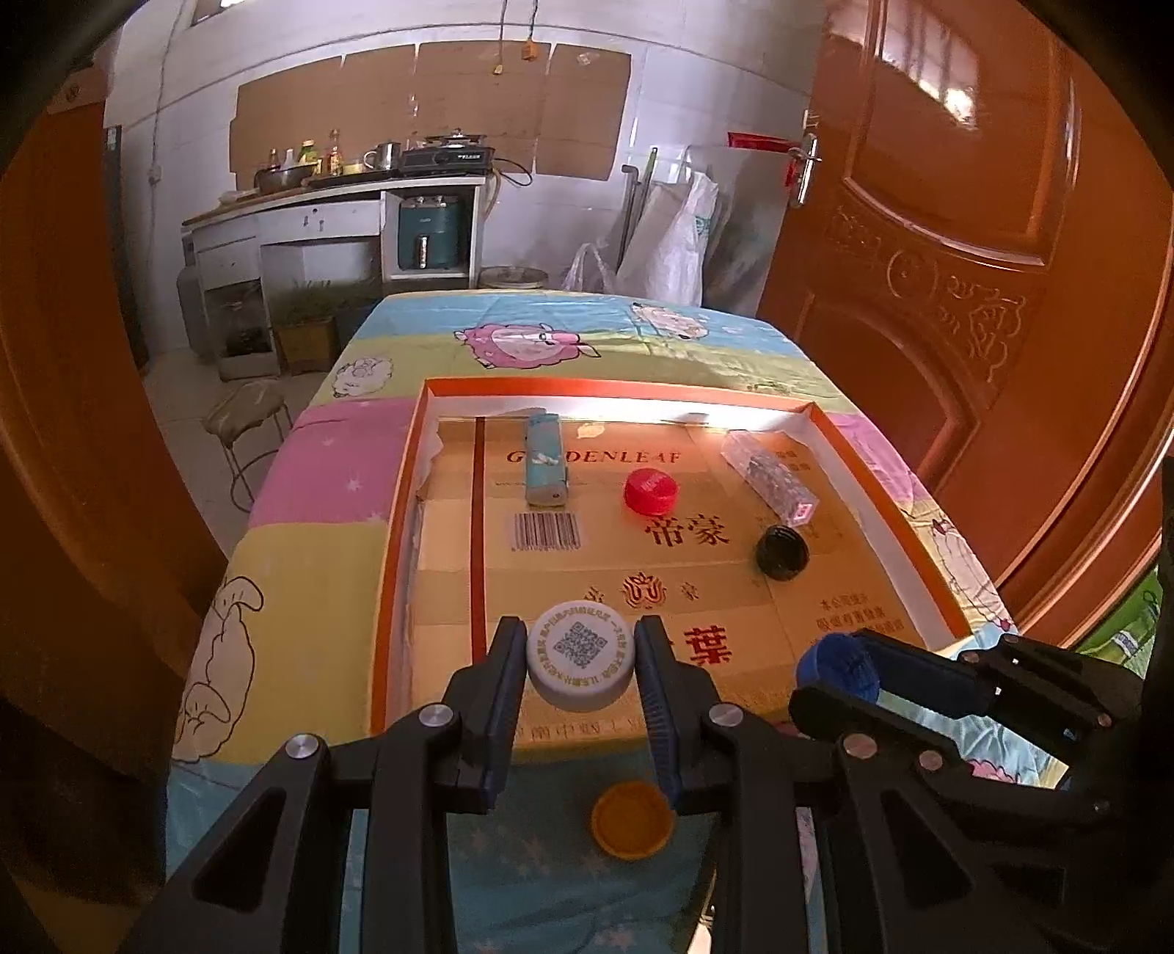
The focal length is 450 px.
- If the black cap located at 782,552 is going to bump into the white bottle cap located at 580,657 by moving sideways, it has to move which way in the picture, right or left?
- left
- If the black cap located at 782,552 were slid straight up to the top edge of the photo, would it still be in the left half?
- no
- Which of the red cap located at 650,490 or the orange cap located at 633,819 survives longer if the picture is cropped downward from its top?
- the orange cap
